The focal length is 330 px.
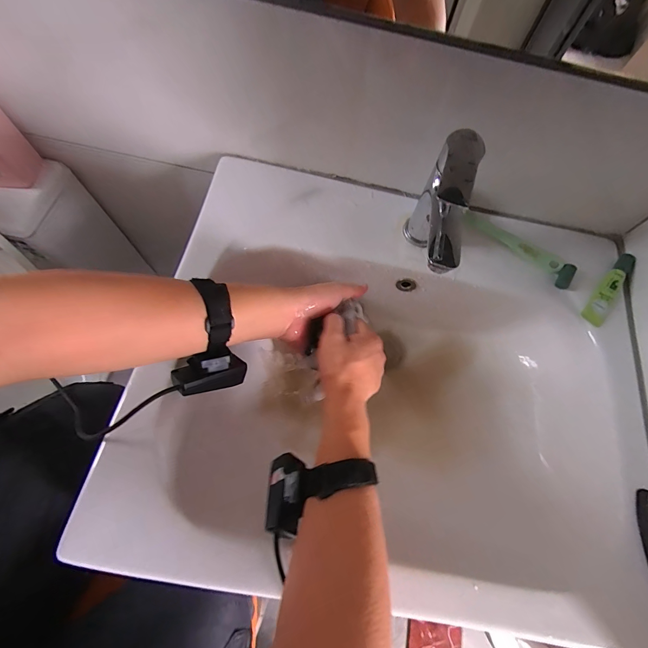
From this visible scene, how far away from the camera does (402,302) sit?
516 millimetres

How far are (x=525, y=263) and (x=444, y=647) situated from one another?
111.2 centimetres

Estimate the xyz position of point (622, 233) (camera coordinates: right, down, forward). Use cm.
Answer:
(44.4, -13.4, 46.6)

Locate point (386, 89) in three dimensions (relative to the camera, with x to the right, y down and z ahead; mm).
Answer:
(80, -297, 414)

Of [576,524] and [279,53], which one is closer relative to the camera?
[279,53]

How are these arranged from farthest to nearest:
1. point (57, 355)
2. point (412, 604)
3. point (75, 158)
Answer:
1. point (75, 158)
2. point (412, 604)
3. point (57, 355)

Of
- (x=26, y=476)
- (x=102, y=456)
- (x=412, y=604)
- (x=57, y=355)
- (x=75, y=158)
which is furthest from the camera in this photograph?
(x=75, y=158)

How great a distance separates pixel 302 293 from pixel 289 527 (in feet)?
0.78

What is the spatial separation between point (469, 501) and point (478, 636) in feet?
2.93

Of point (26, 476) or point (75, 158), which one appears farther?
point (75, 158)

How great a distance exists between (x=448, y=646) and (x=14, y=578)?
3.620 feet

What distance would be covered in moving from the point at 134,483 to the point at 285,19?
0.44 m

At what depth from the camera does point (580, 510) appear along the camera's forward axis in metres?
0.36

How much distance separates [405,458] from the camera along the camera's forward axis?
18.54 inches

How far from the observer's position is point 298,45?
0.31 metres

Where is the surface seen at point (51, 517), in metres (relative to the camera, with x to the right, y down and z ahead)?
(-0.294, 0.209, 0.376)

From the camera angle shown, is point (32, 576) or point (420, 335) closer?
point (32, 576)

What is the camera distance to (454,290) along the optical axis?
468mm

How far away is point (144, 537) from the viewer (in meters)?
0.32

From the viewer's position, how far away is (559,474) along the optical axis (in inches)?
15.43

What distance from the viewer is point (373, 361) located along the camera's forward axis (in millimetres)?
382

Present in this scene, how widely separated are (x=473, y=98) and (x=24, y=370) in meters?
0.58

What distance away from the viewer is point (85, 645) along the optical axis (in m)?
0.32
